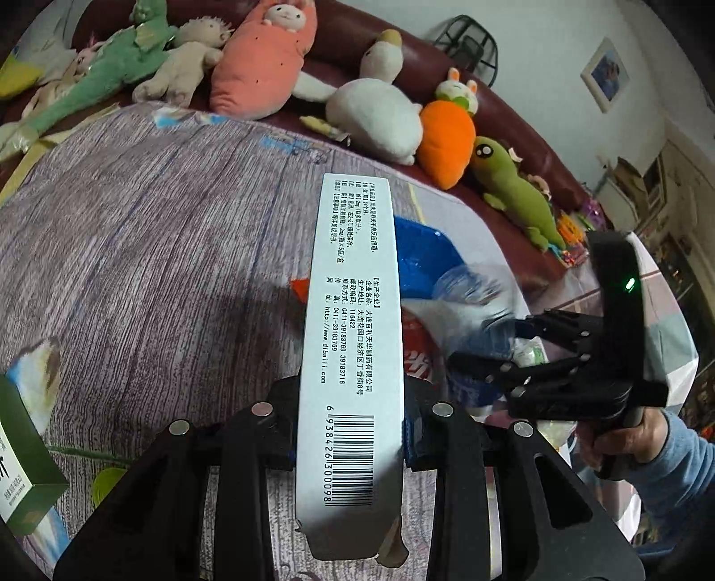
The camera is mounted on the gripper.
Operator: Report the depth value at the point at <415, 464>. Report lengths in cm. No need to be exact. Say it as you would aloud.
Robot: seven centimetres
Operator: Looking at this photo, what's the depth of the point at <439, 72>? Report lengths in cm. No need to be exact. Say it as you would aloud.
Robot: seventy-six centimetres
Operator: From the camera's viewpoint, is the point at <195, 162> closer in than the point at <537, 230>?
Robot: yes
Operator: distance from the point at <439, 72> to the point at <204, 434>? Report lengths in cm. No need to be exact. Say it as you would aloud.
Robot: one hundred eighteen centimetres
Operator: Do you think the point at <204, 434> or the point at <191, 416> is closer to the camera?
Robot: the point at <204, 434>
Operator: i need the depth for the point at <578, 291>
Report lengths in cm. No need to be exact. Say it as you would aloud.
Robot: fifty-five centimetres
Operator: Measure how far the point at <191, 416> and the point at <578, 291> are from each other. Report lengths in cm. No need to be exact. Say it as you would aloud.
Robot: eighty-three centimetres
